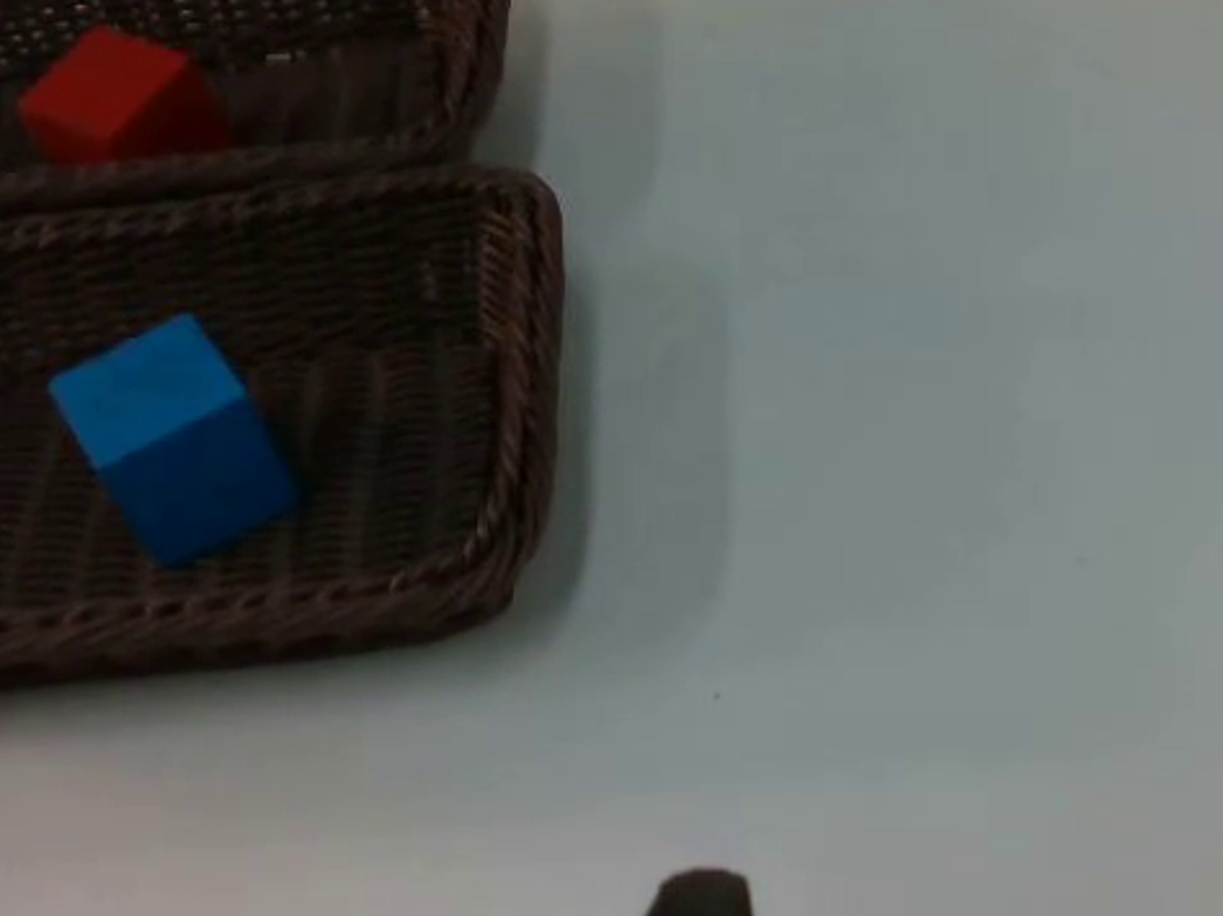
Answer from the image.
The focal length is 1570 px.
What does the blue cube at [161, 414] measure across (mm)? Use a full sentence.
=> Side to side, the width of the blue cube at [161, 414] is about 49 millimetres.
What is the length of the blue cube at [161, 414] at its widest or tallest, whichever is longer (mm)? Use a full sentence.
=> Measured end to end, the blue cube at [161, 414] is approximately 70 millimetres.
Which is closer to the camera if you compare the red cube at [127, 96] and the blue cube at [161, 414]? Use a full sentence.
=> Between the blue cube at [161, 414] and the red cube at [127, 96], the nearer to the camera turns out to be the blue cube.
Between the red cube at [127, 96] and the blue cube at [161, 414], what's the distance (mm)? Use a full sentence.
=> The straight-line distance between the red cube at [127, 96] and the blue cube at [161, 414] is 178 millimetres.
